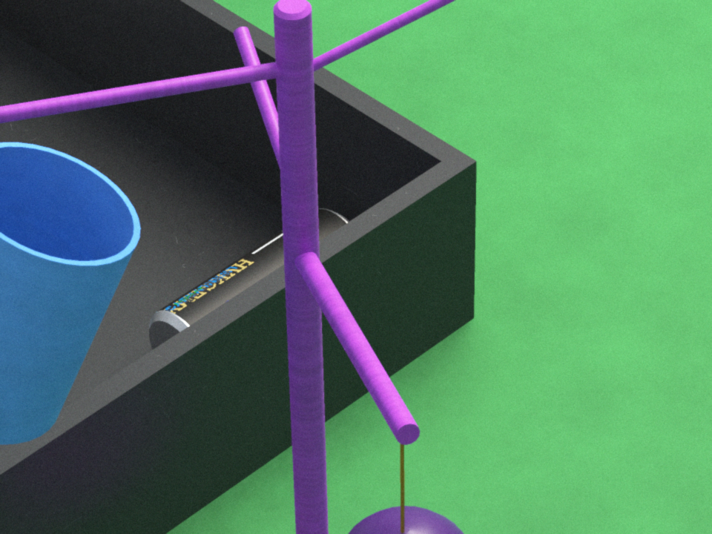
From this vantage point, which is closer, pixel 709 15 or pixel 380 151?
pixel 380 151

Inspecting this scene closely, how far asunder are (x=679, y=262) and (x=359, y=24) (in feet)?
1.02

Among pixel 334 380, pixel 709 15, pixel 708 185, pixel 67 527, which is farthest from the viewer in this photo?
pixel 709 15

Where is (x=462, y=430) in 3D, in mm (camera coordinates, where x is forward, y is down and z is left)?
(1601, 93, -60)

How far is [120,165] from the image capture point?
1.78 meters

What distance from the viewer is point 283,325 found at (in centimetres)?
153.1

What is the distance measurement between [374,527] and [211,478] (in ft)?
1.10

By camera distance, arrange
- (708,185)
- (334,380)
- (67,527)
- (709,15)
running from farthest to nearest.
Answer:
(709,15) > (708,185) > (334,380) > (67,527)

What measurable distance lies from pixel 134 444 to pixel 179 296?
216mm

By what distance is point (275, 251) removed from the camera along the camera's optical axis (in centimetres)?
163.4

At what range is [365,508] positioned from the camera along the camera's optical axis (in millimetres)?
1556

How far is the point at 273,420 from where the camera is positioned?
5.143ft

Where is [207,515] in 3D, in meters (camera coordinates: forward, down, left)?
(1.555, 0.136, 0.082)

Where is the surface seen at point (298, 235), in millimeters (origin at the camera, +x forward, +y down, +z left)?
(1281, -14, 26)

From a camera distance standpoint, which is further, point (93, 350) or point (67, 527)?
point (93, 350)

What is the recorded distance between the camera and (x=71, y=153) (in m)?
1.79

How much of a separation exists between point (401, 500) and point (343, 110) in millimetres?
473

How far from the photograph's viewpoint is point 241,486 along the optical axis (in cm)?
157.1

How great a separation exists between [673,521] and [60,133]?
0.50 metres

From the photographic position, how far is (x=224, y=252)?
5.625 feet

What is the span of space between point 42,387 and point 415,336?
1.394ft

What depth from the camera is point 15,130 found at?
1807 millimetres
